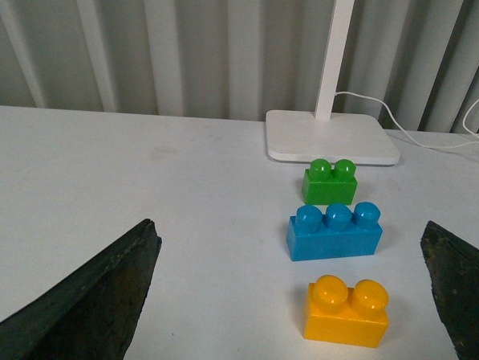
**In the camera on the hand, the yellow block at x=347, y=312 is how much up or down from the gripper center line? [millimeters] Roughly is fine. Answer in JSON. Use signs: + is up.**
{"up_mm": -157}

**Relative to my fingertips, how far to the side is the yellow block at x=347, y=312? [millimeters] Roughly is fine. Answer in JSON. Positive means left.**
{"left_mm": -64}

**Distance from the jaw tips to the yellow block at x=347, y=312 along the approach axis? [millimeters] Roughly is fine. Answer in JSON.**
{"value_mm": 88}

